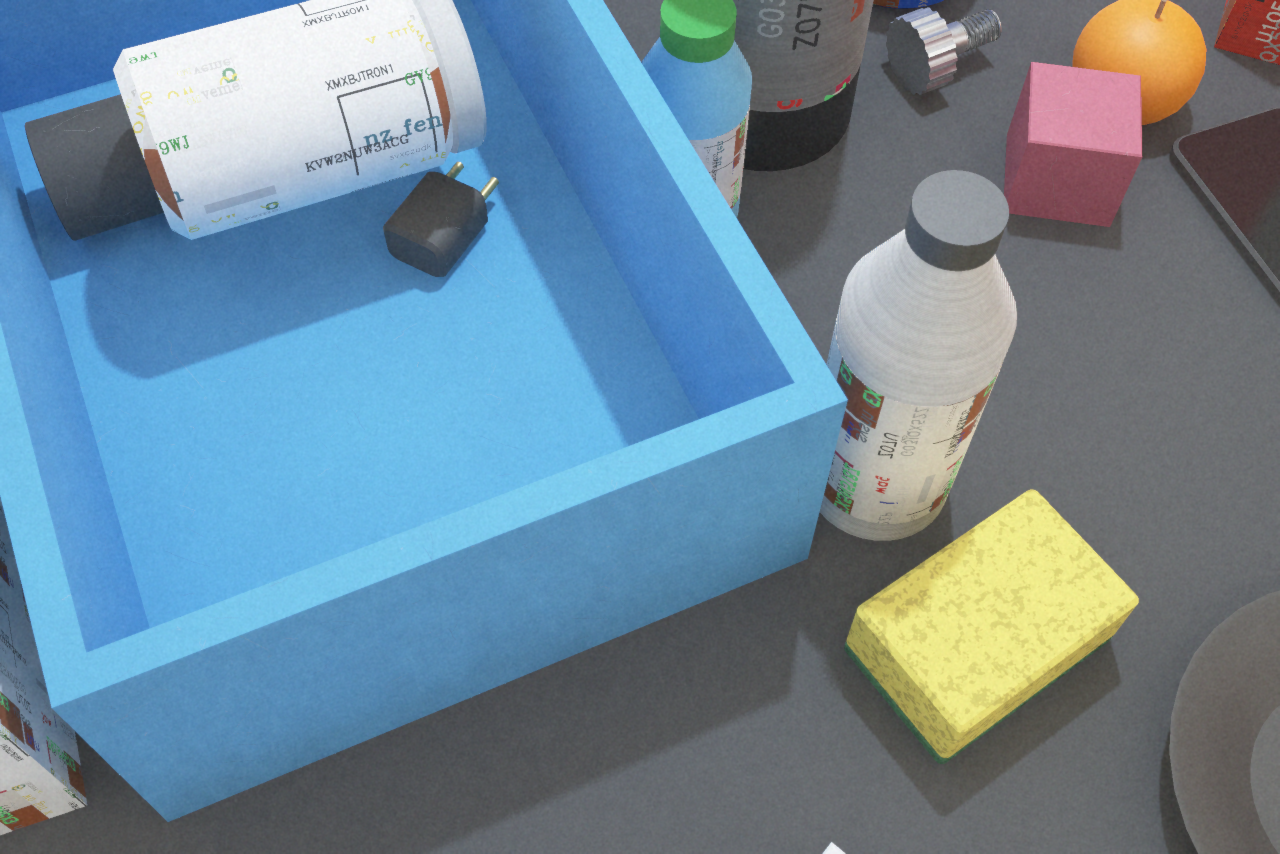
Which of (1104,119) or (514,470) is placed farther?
(1104,119)

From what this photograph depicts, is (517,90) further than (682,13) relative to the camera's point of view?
Yes

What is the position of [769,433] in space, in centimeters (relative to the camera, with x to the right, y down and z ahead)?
(4.2, 0.2, 45.8)

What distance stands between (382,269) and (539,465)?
0.125 m

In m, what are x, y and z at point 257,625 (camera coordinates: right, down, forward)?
(-0.114, 0.059, 0.420)

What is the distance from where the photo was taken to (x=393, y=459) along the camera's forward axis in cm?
58.4

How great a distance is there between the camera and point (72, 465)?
51.0 cm

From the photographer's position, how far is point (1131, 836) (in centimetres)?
51.0

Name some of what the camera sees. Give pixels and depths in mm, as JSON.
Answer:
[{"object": "bottle", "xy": [918, 357], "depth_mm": 464}, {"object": "jar", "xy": [300, 106], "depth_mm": 549}]

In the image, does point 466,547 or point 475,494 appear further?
point 475,494

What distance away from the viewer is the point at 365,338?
61.5 cm

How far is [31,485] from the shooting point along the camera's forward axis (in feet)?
1.457

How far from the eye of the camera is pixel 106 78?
69.1 cm

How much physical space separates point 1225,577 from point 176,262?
0.468 meters

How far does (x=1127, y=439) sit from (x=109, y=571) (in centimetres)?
40.8

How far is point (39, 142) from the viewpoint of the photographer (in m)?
0.600

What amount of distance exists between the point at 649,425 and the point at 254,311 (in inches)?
7.21

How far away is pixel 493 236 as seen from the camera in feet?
2.115
